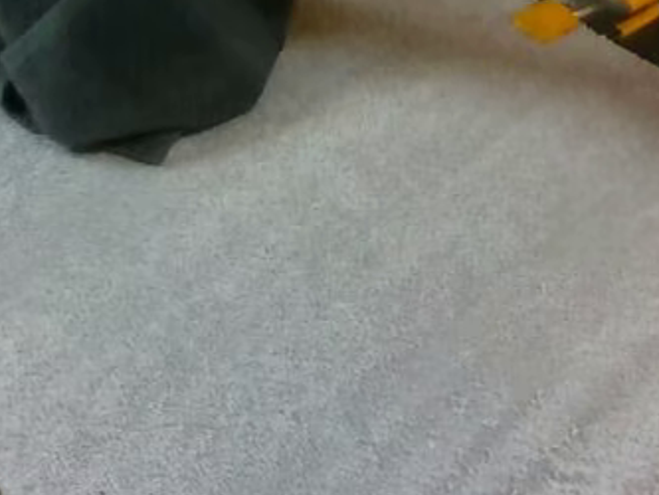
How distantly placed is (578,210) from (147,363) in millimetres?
230

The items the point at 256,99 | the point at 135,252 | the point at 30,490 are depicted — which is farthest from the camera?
the point at 256,99

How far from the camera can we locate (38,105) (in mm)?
547

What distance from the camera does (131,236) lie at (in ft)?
1.746

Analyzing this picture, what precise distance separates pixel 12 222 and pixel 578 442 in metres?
0.258

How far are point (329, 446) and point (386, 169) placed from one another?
0.168 metres

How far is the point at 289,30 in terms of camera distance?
65.3 cm

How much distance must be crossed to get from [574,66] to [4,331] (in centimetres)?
35.5

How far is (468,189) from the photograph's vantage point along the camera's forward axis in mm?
587

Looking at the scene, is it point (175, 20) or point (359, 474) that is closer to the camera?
point (359, 474)

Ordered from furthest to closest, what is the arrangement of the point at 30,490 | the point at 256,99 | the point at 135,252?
1. the point at 256,99
2. the point at 135,252
3. the point at 30,490

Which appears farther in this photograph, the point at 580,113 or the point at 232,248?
the point at 580,113

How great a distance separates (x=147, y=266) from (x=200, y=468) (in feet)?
0.345

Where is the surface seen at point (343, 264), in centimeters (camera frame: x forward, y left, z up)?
(54.0, -0.6, -0.8)

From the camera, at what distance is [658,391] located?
0.515 metres

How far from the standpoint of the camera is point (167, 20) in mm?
543

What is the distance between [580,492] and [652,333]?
98 millimetres

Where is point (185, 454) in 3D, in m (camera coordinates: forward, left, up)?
(0.458, 0.055, -0.079)

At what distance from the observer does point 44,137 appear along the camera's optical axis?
56.6 centimetres

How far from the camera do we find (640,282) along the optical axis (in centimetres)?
56.0

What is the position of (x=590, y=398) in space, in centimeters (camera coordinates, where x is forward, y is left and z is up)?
(50.6, -10.9, -6.3)

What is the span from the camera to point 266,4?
588 mm

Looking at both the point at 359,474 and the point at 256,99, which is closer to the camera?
the point at 359,474
